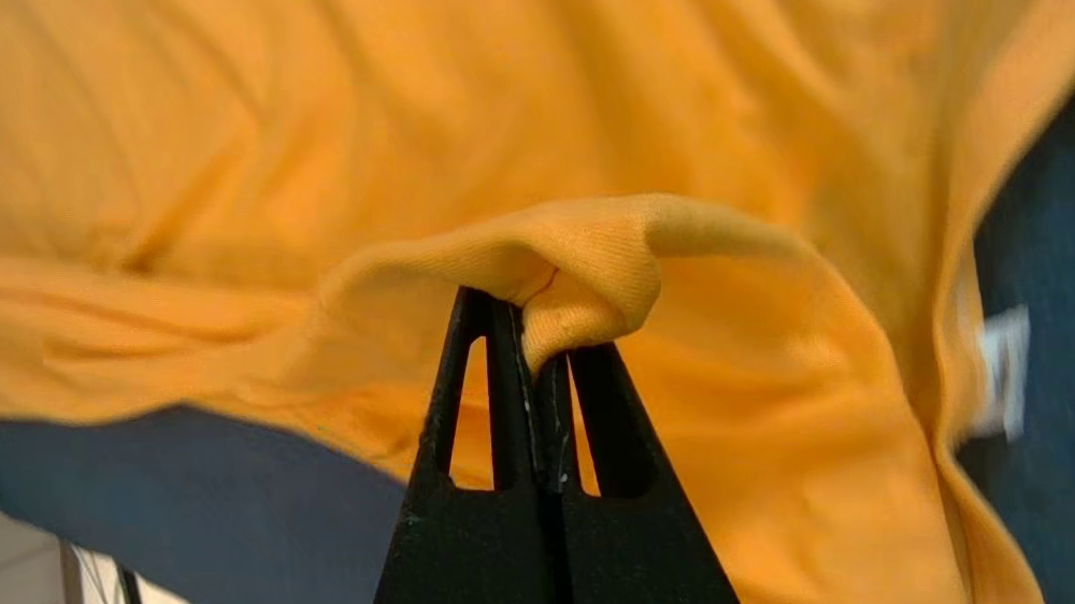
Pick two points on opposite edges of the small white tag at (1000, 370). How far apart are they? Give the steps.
Actual size ≈ 2.9 cm
Edges: (996, 436), (1005, 310)
Size in the image = sqrt((1005 - 996)^2 + (436 - 310)^2) = 126 px
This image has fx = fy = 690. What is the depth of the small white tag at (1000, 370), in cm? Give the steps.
Distance from the camera = focal length * actual size / size in the image = 690 * 2.9 / 126 = 15.9 cm
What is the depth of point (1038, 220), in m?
0.15
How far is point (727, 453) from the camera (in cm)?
16.8
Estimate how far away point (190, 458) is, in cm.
31.2
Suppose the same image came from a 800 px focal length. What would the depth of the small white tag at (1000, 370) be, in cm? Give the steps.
Distance from the camera = focal length * actual size / size in the image = 800 * 2.9 / 126 = 18.4 cm
